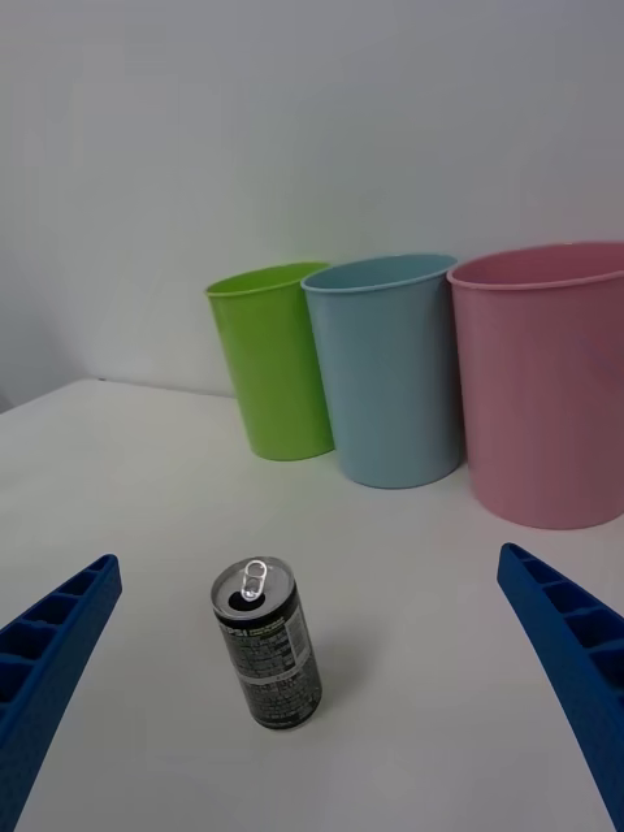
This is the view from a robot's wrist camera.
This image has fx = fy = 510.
nearer item, the pink bin seen at (x=542, y=356) vs the lime green bin seen at (x=265, y=330): pink bin
the can - width (centimeters): 5
the can overall length (centimeters): 11
measured distance the pink bin seen at (x=542, y=356) to the lime green bin seen at (x=265, y=330) (centimeters): 30
farther from lens, the light blue bin seen at (x=386, y=351) or the can: light blue bin
